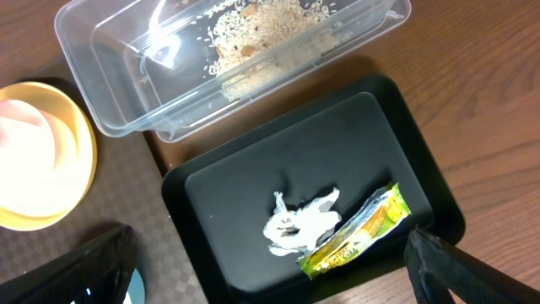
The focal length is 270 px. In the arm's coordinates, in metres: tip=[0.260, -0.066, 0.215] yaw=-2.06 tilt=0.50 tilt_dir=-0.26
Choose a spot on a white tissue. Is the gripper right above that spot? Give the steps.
White tissue: pixel (297, 229)
Where the gripper would land: (292, 192)
Offset right in the image ~ 0.006 m
Offset up in the image ~ -0.039 m
Image right, in the arm's axes = (cos(yaw), sin(yaw)) = (cos(-2.06), sin(-2.06)) = (-0.470, -0.883)
Image up, in the arm's axes = (-sin(yaw), cos(yaw)) = (0.883, -0.470)
Move = offset right * image right + offset up * image up = 0.006 * (-0.470, -0.883) + (-0.039) * (0.883, -0.470) = (-0.037, 0.013) m
Target = tip + move = (0.260, -0.066) + (-0.037, 0.013) = (0.223, -0.053) m
Length of the move = sqrt((-0.037)**2 + 0.013**2) = 0.039 m
Lined up (within 0.02 m)? 0.039 >= 0.02, so no
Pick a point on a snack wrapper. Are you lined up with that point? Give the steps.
Snack wrapper: pixel (385, 210)
Where the gripper would land: (292, 192)
Offset right in the image ~ 0.098 m
Offset up in the image ~ -0.016 m
Image right, in the arm's axes = (cos(yaw), sin(yaw)) = (cos(-2.06), sin(-2.06)) = (-0.470, -0.883)
Image up, in the arm's axes = (-sin(yaw), cos(yaw)) = (0.883, -0.470)
Move = offset right * image right + offset up * image up = 0.098 * (-0.470, -0.883) + (-0.016) * (0.883, -0.470) = (-0.060, -0.079) m
Target = tip + move = (0.260, -0.066) + (-0.060, -0.079) = (0.200, -0.145) m
Length of the move = sqrt((-0.060)**2 + (-0.079)**2) = 0.099 m
Lined up (within 0.02 m)? 0.099 >= 0.02, so no
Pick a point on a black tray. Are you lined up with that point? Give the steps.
Black tray: pixel (346, 143)
Where the gripper would land: (292, 192)
Offset right in the image ~ 0.061 m
Offset up in the image ~ 0.056 m
Image right, in the arm's axes = (cos(yaw), sin(yaw)) = (cos(-2.06), sin(-2.06)) = (-0.470, -0.883)
Image up, in the arm's axes = (-sin(yaw), cos(yaw)) = (0.883, -0.470)
Move = offset right * image right + offset up * image up = 0.061 * (-0.470, -0.883) + 0.056 * (0.883, -0.470) = (0.021, -0.080) m
Target = tip + move = (0.260, -0.066) + (0.021, -0.080) = (0.281, -0.146) m
Length of the move = sqrt(0.021**2 + (-0.080)**2) = 0.083 m
Lined up (within 0.02 m)? 0.083 >= 0.02, so no
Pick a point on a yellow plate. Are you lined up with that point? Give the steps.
Yellow plate: pixel (42, 95)
Where the gripper would land: (292, 192)
Offset right in the image ~ -0.319 m
Offset up in the image ~ 0.118 m
Image right, in the arm's axes = (cos(yaw), sin(yaw)) = (cos(-2.06), sin(-2.06)) = (-0.470, -0.883)
Image up, in the arm's axes = (-sin(yaw), cos(yaw)) = (0.883, -0.470)
Move = offset right * image right + offset up * image up = -0.319 * (-0.470, -0.883) + 0.118 * (0.883, -0.470) = (0.254, 0.226) m
Target = tip + move = (0.260, -0.066) + (0.254, 0.226) = (0.514, 0.160) m
Length of the move = sqrt(0.254**2 + 0.226**2) = 0.340 m
Lined up (within 0.02 m)? 0.340 >= 0.02, so no
